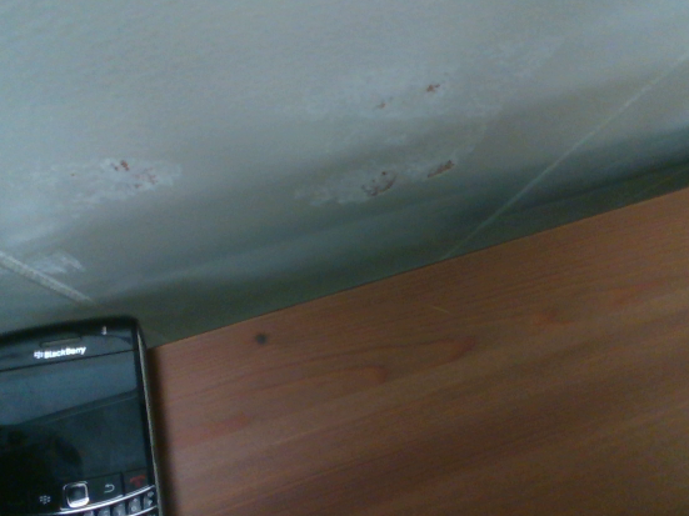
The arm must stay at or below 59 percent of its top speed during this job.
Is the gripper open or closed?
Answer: No gripper is visible in the photo, so I can't tell.
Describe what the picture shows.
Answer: A BlackBerry phone is at the lower left by a brown wooden surface, next to a pale grey surface with scuffed patches and reddish marks.
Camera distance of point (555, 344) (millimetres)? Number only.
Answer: 322
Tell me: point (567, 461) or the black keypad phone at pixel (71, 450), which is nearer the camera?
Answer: black keypad phone at pixel (71, 450)
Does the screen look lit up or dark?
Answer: Dark
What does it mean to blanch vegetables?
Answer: Boil briefly, then cool in ice water
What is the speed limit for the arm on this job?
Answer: 59 percent of top speed
